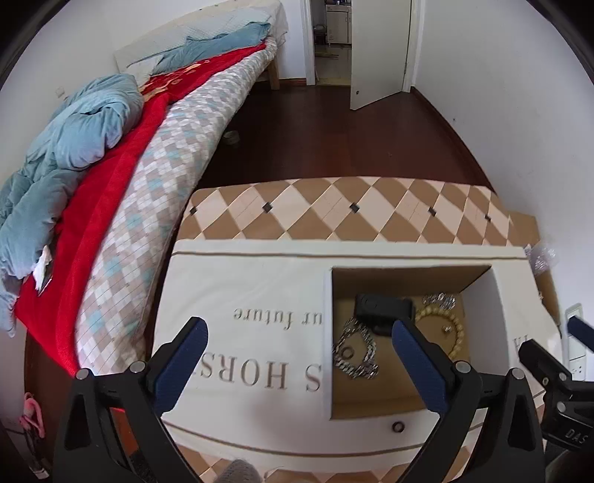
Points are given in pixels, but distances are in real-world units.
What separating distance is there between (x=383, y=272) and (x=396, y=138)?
4.126ft

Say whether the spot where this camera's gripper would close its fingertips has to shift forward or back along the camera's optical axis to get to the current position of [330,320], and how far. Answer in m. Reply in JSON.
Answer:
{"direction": "forward", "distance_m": 0.032}

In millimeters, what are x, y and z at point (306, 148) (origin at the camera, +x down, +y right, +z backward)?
(-534, 38, -1094)

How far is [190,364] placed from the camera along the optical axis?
84mm

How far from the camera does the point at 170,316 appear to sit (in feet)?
0.798

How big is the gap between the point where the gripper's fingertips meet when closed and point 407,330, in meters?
0.063

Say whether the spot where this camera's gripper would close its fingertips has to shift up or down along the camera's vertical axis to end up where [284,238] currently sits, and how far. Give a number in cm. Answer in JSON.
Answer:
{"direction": "up", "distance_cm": 5.2}

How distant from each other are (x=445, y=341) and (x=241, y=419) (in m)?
0.236

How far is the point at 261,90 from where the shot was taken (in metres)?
1.617

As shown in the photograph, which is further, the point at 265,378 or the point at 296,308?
the point at 296,308

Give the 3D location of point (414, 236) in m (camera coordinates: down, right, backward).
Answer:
(-0.021, 0.153, -0.275)

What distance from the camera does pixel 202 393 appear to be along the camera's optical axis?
0.645 ft

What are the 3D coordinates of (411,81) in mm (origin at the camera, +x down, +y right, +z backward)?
(-1510, 1002, -1414)

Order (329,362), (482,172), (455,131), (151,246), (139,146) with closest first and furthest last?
(329,362) < (151,246) < (139,146) < (482,172) < (455,131)

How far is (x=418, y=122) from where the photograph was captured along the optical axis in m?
1.237

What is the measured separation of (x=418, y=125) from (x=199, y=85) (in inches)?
52.77

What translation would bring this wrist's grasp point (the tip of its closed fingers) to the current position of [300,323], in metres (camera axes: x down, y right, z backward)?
(0.041, 0.002, -0.103)

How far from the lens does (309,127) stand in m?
1.206

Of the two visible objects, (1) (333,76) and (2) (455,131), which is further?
(1) (333,76)

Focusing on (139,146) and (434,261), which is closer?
(434,261)

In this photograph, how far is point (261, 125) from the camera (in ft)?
4.149

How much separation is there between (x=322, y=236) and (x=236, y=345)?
0.164 m

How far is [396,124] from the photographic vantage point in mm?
1210

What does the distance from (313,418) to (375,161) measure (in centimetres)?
110.0

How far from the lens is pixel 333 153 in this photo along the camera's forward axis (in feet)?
3.483

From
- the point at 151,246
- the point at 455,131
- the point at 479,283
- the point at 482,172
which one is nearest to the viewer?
the point at 479,283

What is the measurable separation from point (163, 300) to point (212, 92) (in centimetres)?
66.9
